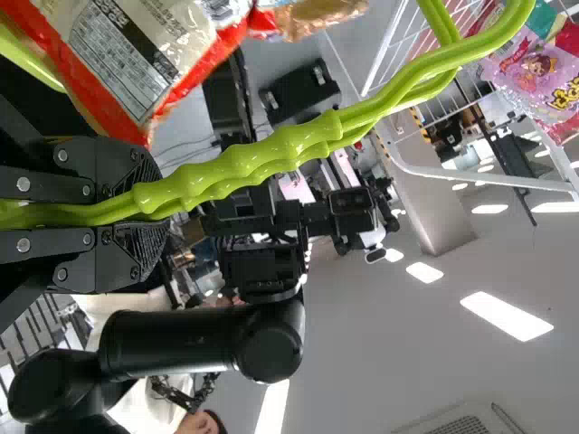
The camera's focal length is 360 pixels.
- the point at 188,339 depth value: 385 millimeters
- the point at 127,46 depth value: 177 millimeters
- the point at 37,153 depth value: 120 millimeters
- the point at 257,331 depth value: 371 millimeters
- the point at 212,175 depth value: 138 millimeters
